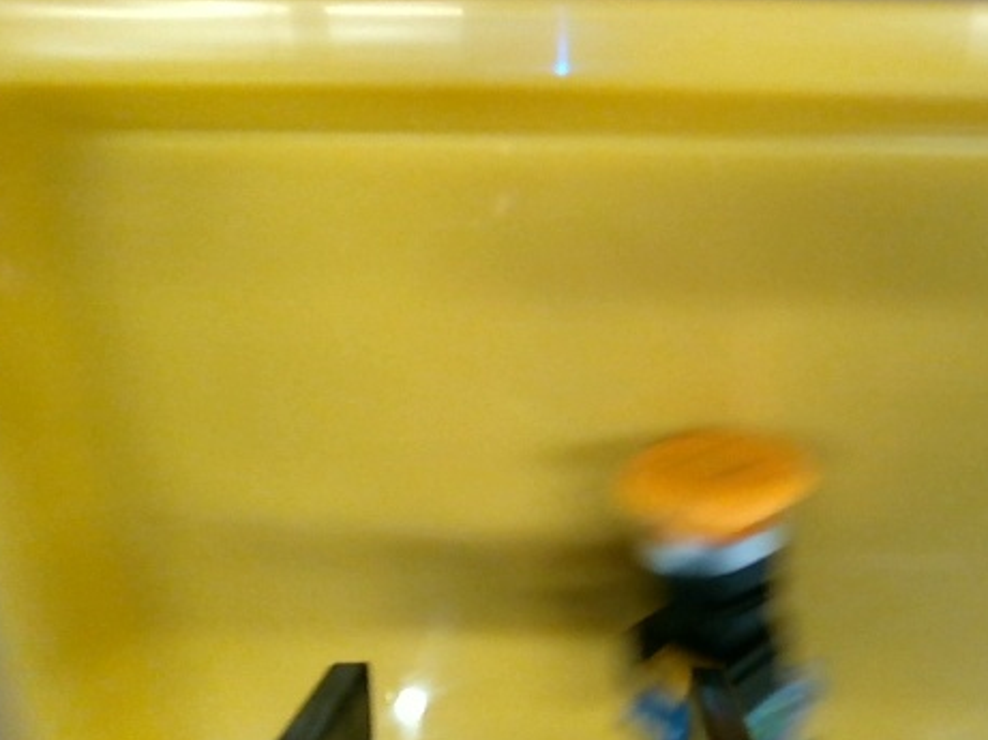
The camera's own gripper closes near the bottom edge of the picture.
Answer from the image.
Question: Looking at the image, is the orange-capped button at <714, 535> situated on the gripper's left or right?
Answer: right

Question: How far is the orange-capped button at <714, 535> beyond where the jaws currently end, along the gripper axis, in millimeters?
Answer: 23

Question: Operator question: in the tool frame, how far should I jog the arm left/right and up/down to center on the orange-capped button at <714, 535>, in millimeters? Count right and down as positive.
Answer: 39, -29

